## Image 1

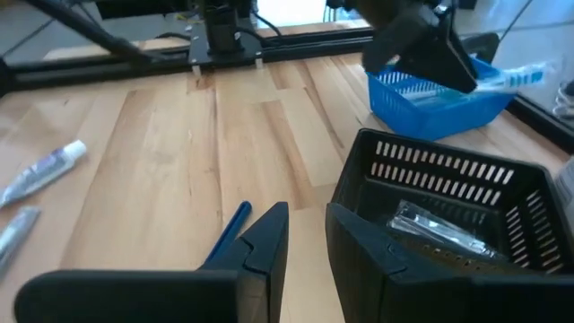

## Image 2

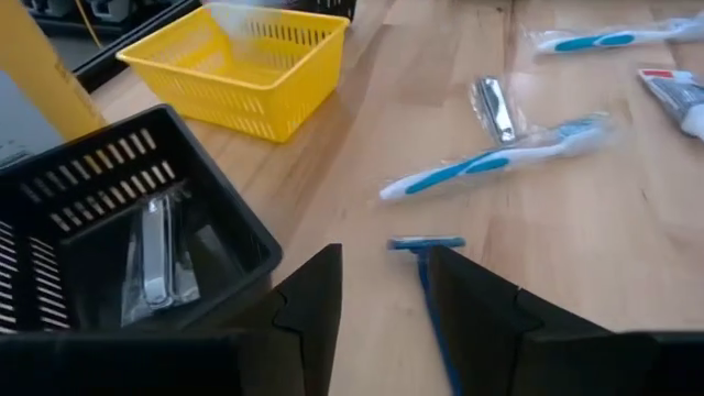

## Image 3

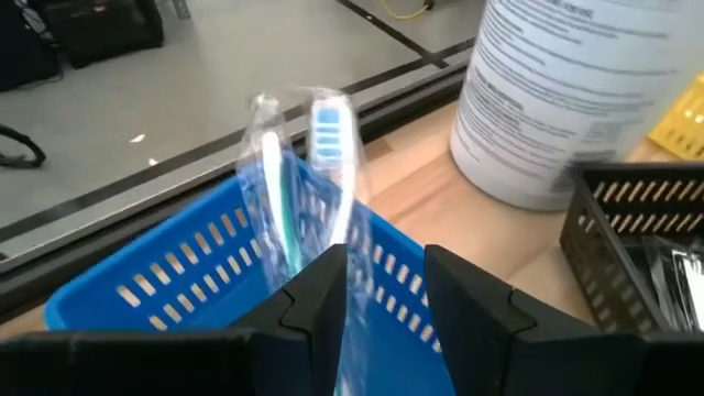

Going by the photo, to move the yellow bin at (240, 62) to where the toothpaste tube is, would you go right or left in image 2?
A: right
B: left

A

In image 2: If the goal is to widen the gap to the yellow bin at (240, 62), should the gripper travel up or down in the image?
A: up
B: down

B

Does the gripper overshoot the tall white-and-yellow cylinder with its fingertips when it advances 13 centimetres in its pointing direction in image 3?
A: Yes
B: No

A

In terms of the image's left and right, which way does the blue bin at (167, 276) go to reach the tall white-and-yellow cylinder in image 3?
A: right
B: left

A

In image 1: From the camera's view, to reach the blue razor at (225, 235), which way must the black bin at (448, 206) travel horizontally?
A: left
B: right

A

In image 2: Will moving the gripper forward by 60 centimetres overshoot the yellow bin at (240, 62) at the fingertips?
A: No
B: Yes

B

